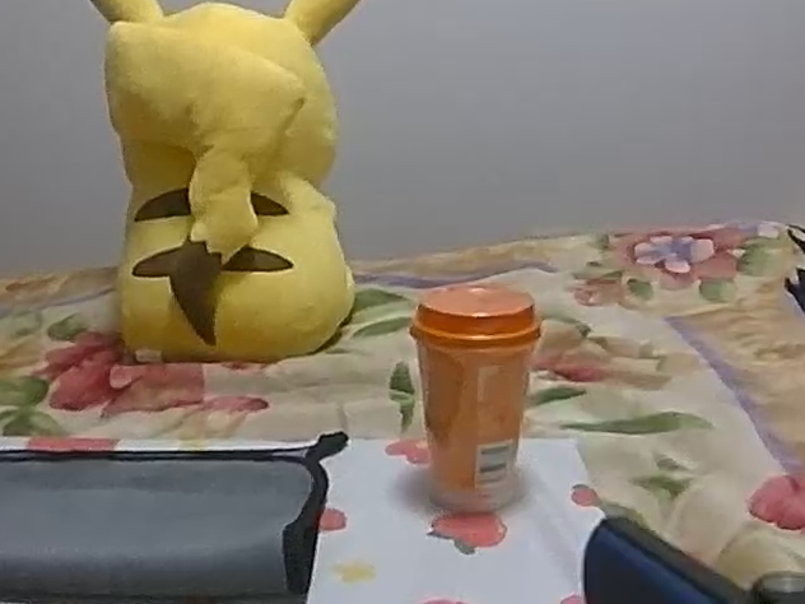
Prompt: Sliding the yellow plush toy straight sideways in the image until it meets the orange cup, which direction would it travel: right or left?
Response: right

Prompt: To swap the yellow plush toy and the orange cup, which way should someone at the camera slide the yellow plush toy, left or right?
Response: right

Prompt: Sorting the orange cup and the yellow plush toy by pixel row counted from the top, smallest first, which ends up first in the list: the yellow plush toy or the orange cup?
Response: the yellow plush toy

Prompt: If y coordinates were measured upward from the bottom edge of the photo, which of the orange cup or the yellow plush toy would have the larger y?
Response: the yellow plush toy

